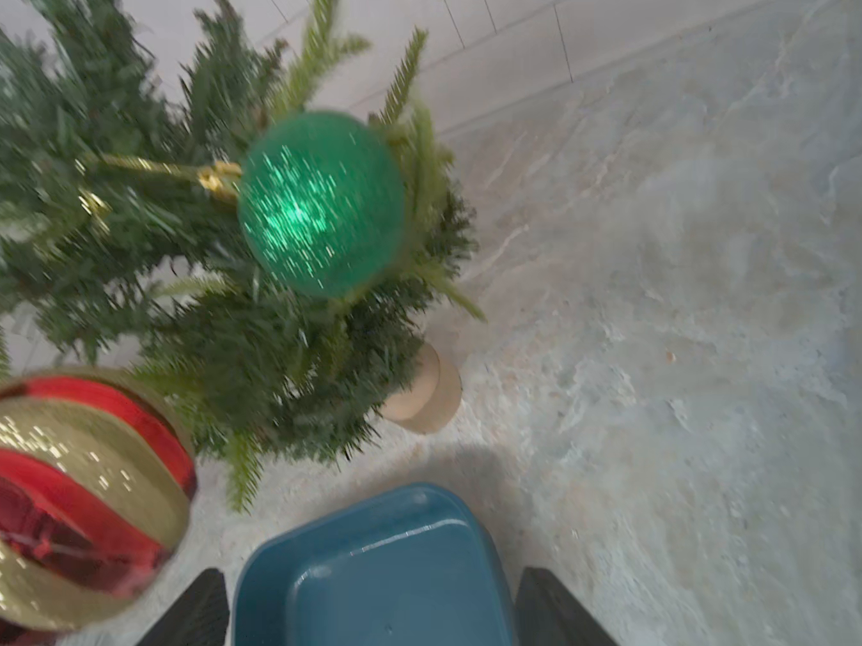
[INFO] the green glitter ball approach depth from the gripper tips: 3 inches
